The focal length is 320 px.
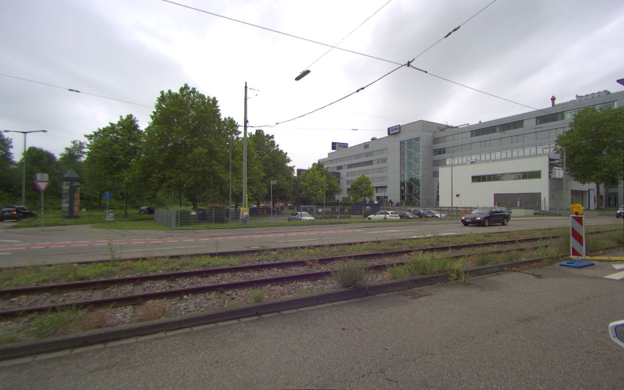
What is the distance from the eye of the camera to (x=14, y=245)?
12.3 m

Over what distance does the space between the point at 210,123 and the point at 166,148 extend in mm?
5544

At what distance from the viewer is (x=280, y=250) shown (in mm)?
10473

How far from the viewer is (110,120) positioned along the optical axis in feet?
137

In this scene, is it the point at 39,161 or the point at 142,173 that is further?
the point at 39,161

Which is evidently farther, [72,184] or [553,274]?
[72,184]

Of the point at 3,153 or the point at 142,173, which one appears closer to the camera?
the point at 142,173

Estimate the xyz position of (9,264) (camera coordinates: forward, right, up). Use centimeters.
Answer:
(806, -767, -163)

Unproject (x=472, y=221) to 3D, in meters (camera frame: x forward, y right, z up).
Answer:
(24.93, 12.33, -1.79)

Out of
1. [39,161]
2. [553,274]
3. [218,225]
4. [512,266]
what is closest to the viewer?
[553,274]

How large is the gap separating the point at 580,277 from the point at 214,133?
122ft

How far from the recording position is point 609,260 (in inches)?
337

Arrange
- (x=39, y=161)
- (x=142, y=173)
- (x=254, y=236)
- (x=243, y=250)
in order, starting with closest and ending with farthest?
1. (x=243, y=250)
2. (x=254, y=236)
3. (x=142, y=173)
4. (x=39, y=161)

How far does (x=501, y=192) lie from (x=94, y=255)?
71.7m

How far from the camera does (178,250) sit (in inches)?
413

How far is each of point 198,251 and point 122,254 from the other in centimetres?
244

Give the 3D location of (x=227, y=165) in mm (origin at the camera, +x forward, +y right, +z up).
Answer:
(45159, -12345, 4345)

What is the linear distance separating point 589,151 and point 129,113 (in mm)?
72279

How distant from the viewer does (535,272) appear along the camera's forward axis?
7.07 meters

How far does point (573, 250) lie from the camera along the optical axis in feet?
27.4

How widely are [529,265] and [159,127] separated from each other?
124 feet

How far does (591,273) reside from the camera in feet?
23.2

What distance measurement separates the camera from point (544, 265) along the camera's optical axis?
8.06 m
